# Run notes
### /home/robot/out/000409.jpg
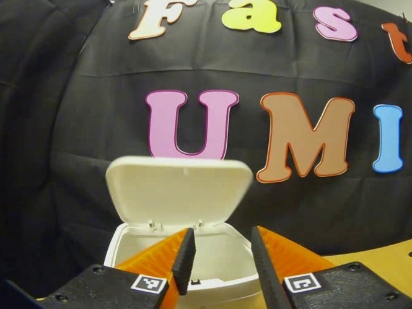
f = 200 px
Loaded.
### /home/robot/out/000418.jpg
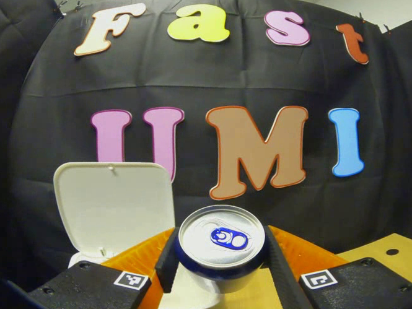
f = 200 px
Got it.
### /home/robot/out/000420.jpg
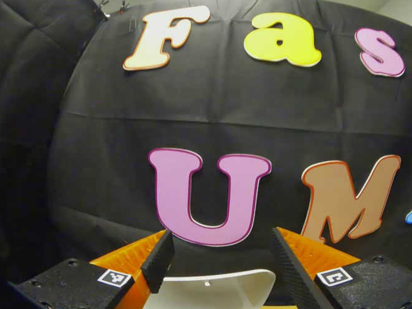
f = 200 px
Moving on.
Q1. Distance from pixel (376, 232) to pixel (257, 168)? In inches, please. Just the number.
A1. 17.0

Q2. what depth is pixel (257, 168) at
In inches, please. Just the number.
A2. 16.6

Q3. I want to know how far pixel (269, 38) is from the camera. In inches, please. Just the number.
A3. 17.5

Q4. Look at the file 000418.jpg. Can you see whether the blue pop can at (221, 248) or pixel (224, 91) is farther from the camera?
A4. pixel (224, 91)

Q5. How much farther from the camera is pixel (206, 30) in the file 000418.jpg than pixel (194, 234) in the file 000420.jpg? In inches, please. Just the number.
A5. 3.1

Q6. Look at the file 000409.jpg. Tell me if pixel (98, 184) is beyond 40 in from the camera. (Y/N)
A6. N

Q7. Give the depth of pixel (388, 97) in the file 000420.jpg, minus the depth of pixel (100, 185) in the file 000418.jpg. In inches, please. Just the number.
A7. 3.7

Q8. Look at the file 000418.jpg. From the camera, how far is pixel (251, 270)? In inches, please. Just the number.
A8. 4.3

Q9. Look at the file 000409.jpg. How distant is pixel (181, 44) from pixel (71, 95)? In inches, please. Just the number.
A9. 20.4

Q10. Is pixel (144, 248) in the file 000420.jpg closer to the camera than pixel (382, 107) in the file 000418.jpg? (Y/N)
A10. Y

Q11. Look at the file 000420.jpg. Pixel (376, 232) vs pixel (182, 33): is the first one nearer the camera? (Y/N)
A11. Y

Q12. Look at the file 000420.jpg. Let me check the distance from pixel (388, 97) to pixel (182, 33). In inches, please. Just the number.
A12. 26.2

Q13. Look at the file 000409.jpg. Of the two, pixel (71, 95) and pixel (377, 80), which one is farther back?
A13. pixel (71, 95)

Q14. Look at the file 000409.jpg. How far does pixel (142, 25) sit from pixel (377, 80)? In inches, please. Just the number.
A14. 37.5

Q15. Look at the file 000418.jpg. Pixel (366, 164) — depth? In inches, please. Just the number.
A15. 20.4

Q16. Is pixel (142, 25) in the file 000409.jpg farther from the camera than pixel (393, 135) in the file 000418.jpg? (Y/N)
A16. Y

